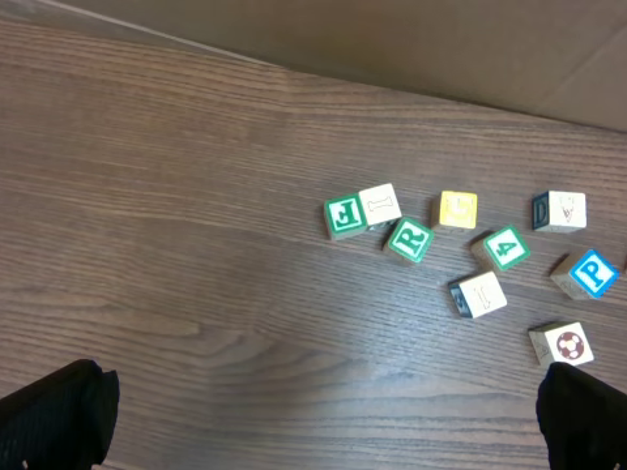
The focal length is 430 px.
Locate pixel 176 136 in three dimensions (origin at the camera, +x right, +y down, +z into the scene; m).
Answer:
(-0.130, -0.094, 0.404)

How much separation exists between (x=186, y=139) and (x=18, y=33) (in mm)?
213

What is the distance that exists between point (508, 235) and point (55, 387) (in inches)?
13.54

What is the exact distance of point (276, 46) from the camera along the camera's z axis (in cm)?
40.8

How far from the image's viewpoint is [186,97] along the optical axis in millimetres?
412

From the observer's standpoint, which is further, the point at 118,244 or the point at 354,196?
the point at 118,244

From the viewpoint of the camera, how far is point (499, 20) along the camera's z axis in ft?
1.015

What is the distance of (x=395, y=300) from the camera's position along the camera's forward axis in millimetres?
372

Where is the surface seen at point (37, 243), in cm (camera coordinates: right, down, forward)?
(-25.3, 0.8, 38.4)

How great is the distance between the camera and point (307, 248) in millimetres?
382

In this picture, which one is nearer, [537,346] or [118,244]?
[537,346]

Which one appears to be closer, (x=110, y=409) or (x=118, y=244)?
(x=110, y=409)

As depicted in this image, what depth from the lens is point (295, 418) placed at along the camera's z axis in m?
0.354

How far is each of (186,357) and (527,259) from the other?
31.2cm

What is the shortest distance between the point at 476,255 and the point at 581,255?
0.283 feet

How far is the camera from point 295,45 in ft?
1.308

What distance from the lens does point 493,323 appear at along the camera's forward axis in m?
0.368
